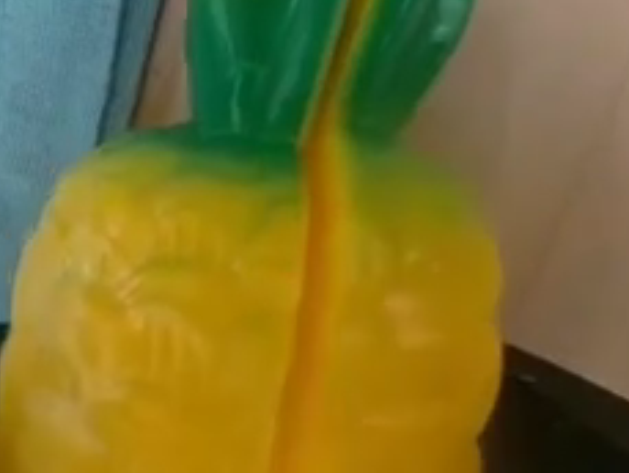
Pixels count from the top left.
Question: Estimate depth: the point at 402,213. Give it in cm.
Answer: 8.1 centimeters.

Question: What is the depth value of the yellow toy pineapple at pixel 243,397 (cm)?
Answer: 7.6 centimeters.

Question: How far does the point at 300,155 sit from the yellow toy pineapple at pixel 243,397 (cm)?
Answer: 2.2 centimeters.

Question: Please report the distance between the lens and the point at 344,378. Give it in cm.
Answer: 7.8 centimeters.

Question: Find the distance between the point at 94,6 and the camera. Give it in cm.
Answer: 9.8 centimeters.

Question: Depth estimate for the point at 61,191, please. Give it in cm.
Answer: 8.0 centimeters.

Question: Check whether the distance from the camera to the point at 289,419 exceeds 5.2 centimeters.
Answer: Yes.

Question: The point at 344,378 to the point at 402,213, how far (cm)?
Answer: 1.5 centimeters.

